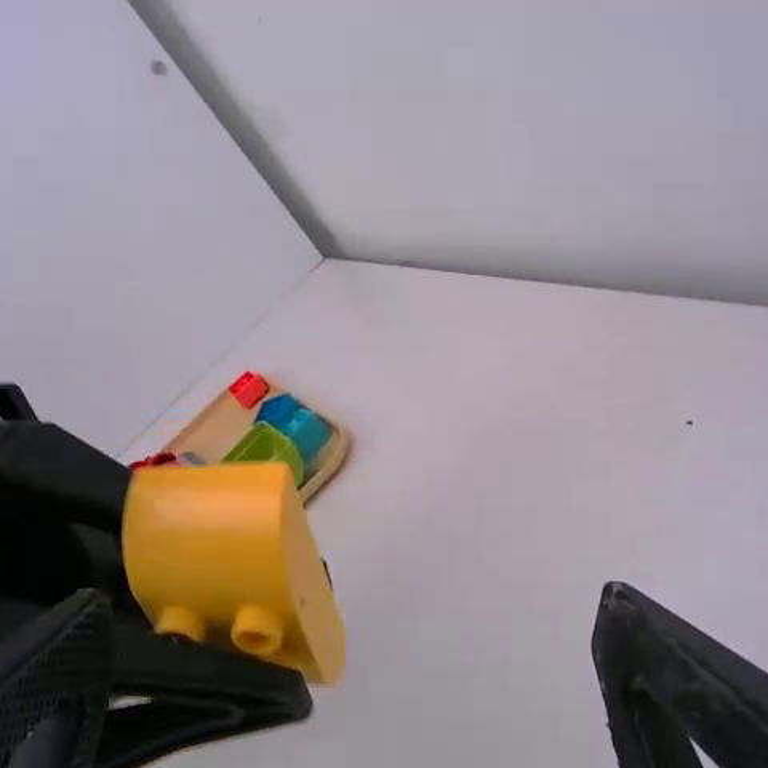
1. Is the arm lined up on the yellow block at [220, 551], give or take 4.5 cm? True or false?
true
2. how far is the yellow block at [220, 551] in front of gripper along the direction its pointing
No need to be exact.
2 cm
